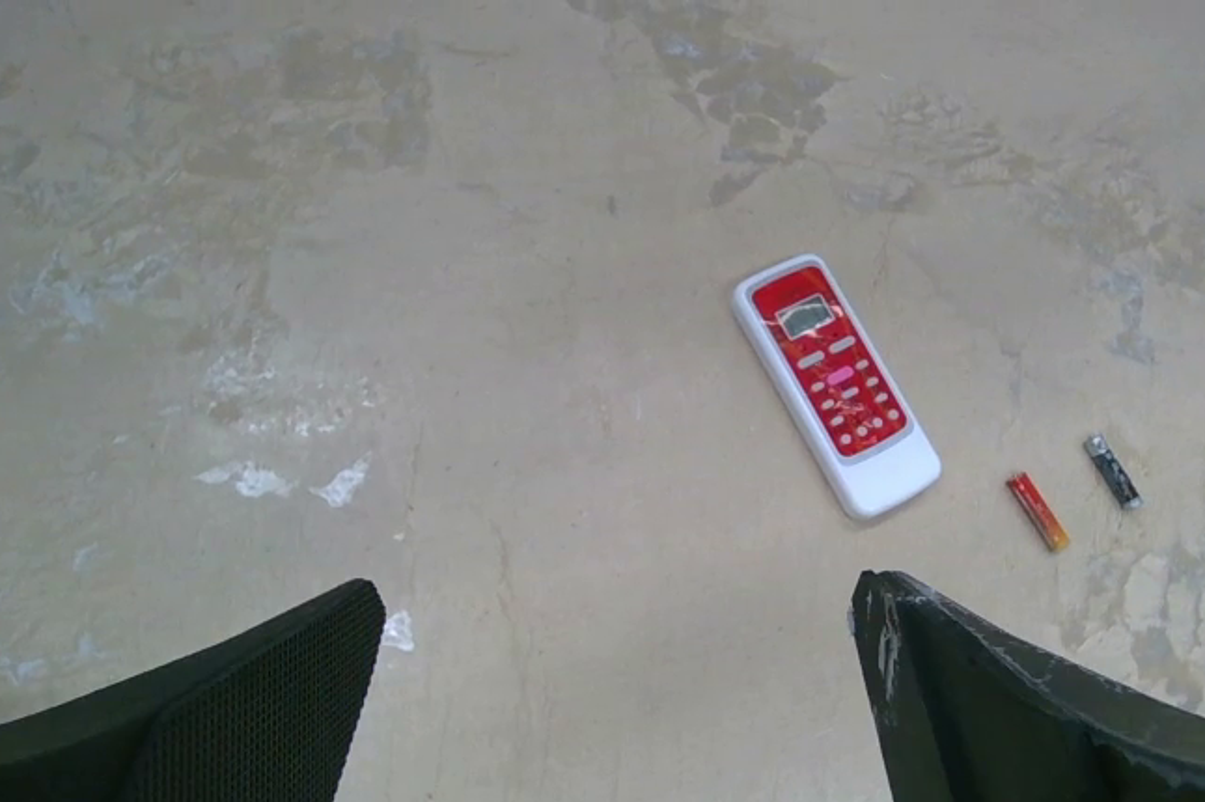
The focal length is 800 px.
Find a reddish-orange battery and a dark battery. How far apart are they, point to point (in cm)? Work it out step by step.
Reddish-orange battery: at (1038, 510), depth ≈ 40.7 cm
Dark battery: at (1112, 470), depth ≈ 42.2 cm
Difference across the image ≈ 5.1 cm
Depth difference = 42.2 - 40.7 = 1.5 cm
Total distance = √(difference across the image² + depth difference²) = √(5.1² + 1.5²) = 5.3 cm
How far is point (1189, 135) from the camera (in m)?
0.493
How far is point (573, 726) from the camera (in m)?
0.353
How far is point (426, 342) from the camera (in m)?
0.381
